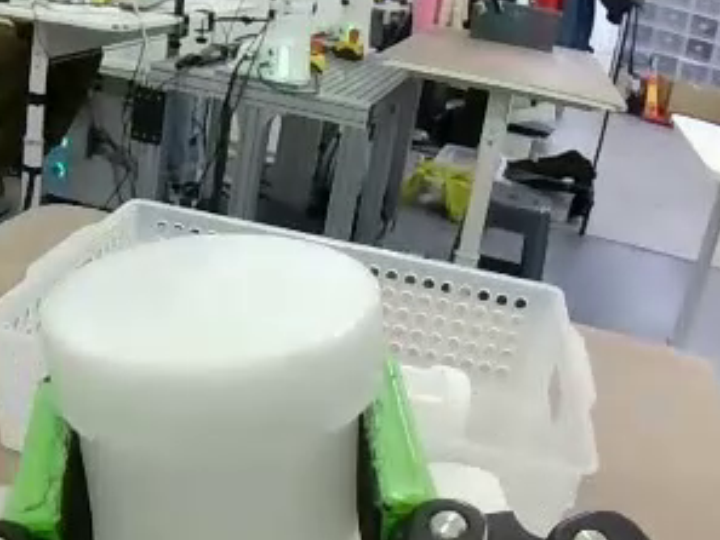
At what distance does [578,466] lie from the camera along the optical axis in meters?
0.361

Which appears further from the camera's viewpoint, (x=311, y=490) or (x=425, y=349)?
(x=425, y=349)

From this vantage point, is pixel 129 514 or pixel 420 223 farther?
pixel 420 223

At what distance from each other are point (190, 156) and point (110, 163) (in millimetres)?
978

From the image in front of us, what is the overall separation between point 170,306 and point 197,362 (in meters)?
0.017

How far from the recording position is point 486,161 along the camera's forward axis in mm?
2257

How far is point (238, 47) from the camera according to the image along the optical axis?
2372 millimetres

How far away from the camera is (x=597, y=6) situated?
397.0cm

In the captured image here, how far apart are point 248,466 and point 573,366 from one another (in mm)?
354

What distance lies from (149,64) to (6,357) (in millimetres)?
2036

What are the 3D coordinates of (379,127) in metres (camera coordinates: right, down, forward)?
(0.058, -0.395, 2.426)

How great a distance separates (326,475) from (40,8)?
2395 millimetres

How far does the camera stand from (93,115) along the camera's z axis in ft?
10.121

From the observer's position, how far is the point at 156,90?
90.35 inches

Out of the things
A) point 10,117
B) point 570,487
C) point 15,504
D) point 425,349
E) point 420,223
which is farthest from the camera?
point 420,223

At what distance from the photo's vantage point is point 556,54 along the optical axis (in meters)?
2.842

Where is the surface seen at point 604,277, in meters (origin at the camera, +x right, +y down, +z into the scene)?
(1.021, 0.036, 3.572)

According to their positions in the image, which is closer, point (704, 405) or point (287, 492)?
point (287, 492)

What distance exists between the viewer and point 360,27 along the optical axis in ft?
9.829

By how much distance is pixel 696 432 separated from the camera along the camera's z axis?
0.571 m

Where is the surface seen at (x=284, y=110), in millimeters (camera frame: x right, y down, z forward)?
(-180, -392, 2129)

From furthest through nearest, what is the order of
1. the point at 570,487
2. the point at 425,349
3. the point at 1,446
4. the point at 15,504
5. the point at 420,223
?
the point at 420,223
the point at 425,349
the point at 1,446
the point at 570,487
the point at 15,504

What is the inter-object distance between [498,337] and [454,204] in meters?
3.293
